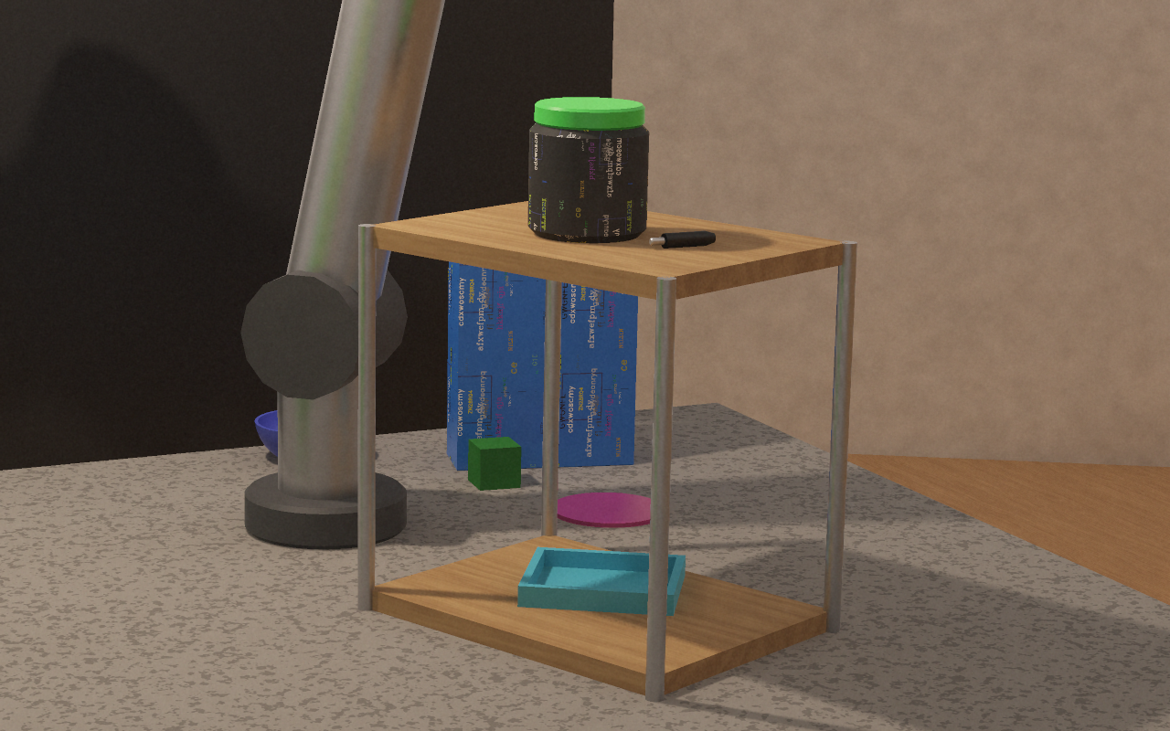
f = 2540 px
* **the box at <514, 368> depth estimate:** 232 cm
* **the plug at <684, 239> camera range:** 179 cm
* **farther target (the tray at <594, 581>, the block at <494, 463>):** the block
